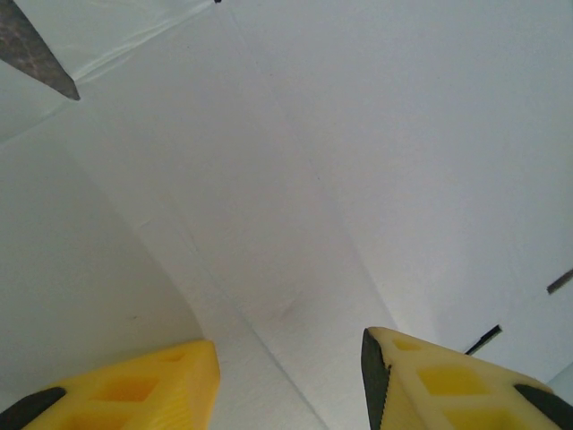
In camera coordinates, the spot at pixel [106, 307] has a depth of 8 centimeters.
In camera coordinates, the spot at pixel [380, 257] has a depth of 12 centimeters.
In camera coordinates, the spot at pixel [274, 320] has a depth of 10 centimeters.
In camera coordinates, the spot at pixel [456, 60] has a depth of 12 centimeters.
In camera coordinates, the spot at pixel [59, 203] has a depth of 7 centimeters.
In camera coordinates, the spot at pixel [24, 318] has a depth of 7 centimeters.
